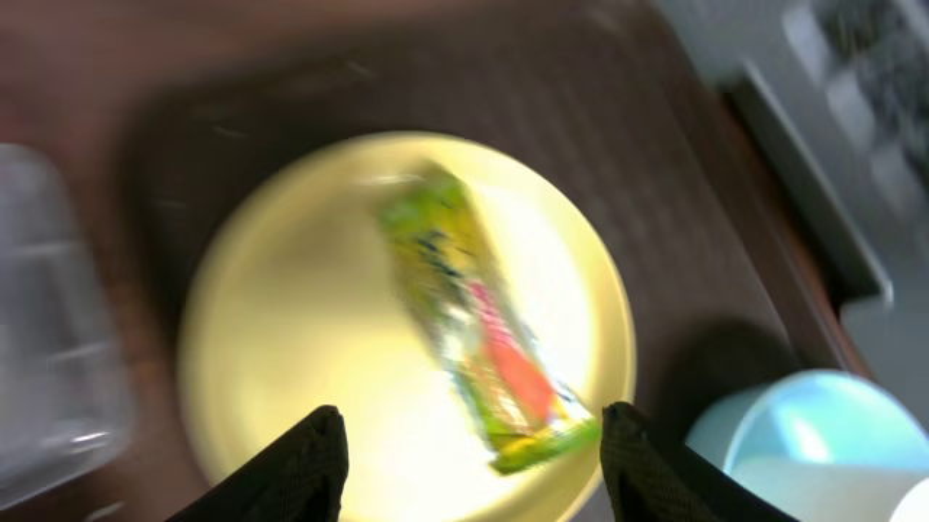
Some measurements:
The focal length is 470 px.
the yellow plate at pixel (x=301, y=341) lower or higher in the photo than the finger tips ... Higher
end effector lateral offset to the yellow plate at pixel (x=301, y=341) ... Left: 71 mm
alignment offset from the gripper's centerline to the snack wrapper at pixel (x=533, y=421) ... Right: 30 mm / down: 83 mm
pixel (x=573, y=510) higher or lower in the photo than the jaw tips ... Lower
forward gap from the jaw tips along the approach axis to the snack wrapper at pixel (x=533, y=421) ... 86 mm
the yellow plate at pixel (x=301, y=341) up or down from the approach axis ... Down
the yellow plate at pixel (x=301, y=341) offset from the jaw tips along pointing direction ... 96 mm
